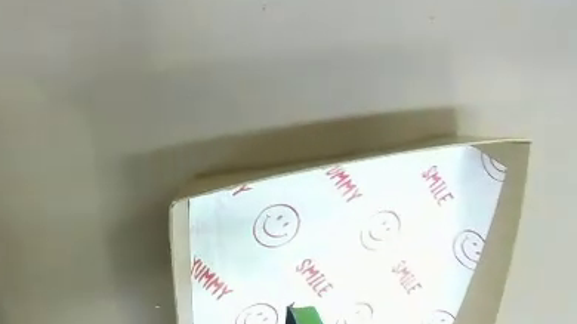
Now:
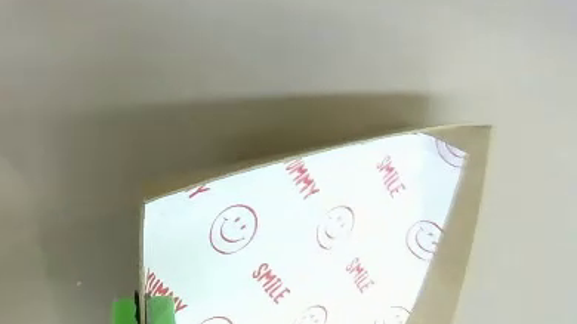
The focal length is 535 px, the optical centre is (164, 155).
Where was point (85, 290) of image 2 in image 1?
[166, 309]
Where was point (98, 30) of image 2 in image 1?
[168, 57]
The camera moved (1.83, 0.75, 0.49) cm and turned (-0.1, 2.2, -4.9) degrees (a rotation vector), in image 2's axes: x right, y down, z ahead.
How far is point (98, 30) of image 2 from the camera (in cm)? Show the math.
Same point in image 1: (168, 57)
Lens distortion: small
With the camera's turn undone = (168, 57) rotated by (0.1, -2.2, 4.9) degrees = (156, 56)
Parallax in x = 156 - 98 = 58 px
Pixels from centre = 156 - 164 = -8 px
Depth = (focal length * move right - pixels from centre * move ahead) / parallax = (535 * 1.83 - (-8) * 0.49) / 58 = (979.05 - (-3.92)) / 58 = 982.97 / 58 = 16.9 cm
